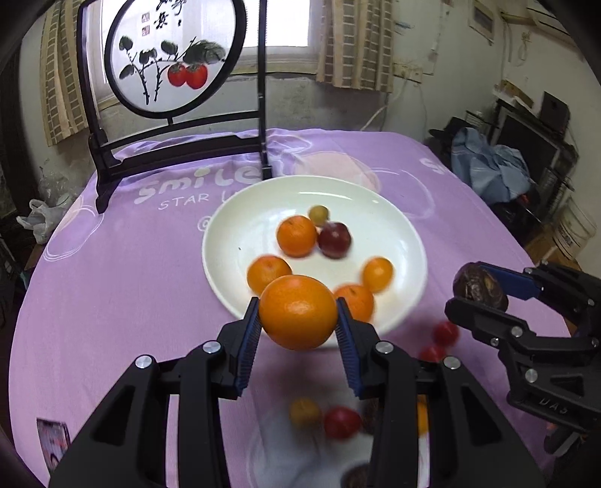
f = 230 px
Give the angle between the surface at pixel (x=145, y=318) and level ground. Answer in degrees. approx. 0 deg
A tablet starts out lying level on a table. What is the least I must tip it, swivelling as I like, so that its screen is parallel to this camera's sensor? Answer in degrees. approx. 41 deg
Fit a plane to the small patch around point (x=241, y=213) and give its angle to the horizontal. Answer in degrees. approx. 35 deg
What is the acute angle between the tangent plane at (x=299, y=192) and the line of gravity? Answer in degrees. approx. 64 deg
